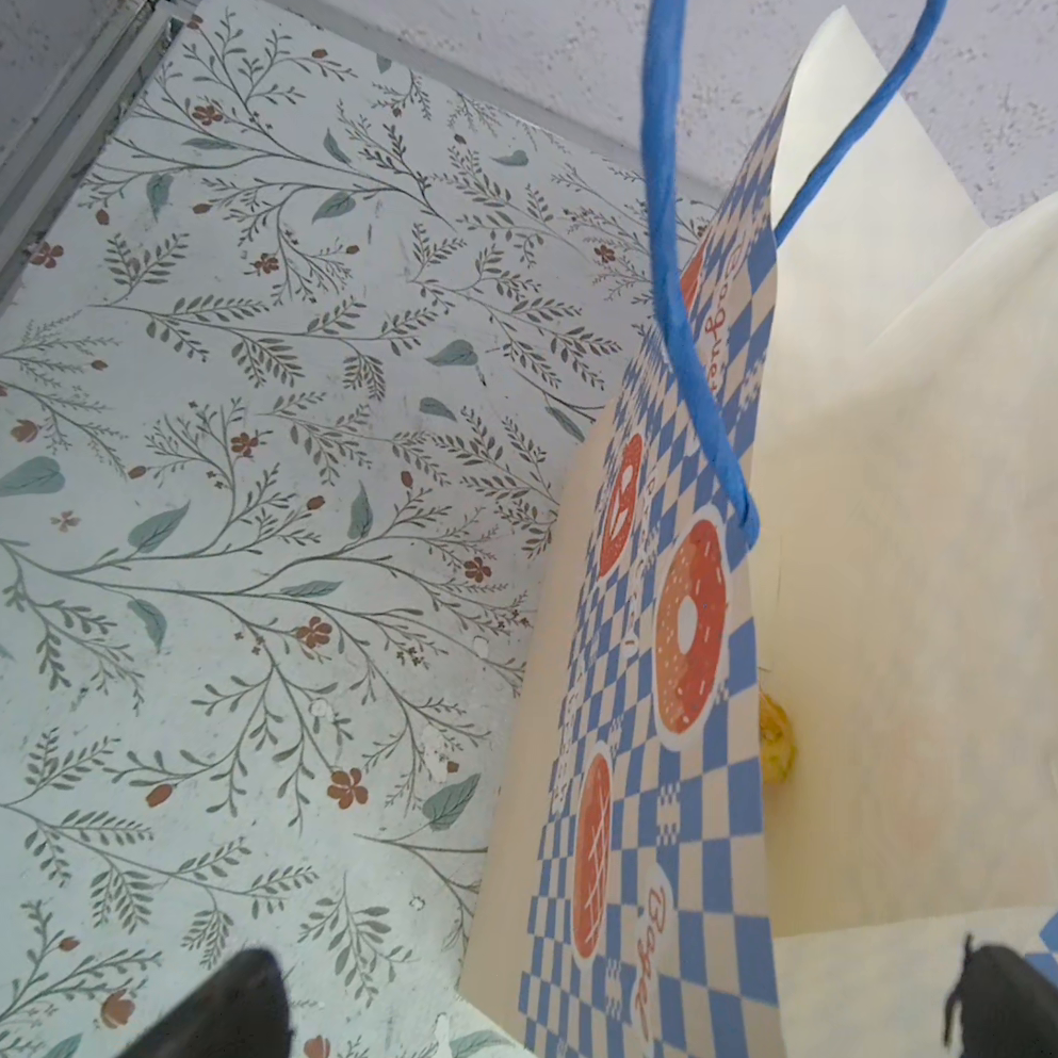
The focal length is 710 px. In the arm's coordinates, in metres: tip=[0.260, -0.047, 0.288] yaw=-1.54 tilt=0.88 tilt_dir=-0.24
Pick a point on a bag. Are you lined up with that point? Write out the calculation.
Bag: at (717, 930)
Spot straight below the gripper: (441, 914)
Gap right in the picture ≈ 0.025 m
Gap up in the picture ≈ 0.005 m (measured in the arm's xy plane; from this camera angle, the point appears below the landing spot)
Picture right, in the arm's axes = (cos(yaw), sin(yaw)) = (cos(-1.54), sin(-1.54)) = (0.031, -1.000)
Picture up, in the arm's axes = (-sin(yaw), cos(yaw)) = (1.000, 0.031)
Move = gap right × picture right + gap up × picture up = 0.025 × (0.031, -1.000) + 0.005 × (1.000, 0.031) = (0.006, -0.025) m
New position = tip + move = (0.260, -0.047) + (0.006, -0.025) = (0.266, -0.072) m
Length of the move = √(0.006² + (-0.025)²) = 0.026 m
Lined up (within 0.02 m)? 0.026 ≥ 0.02, so no
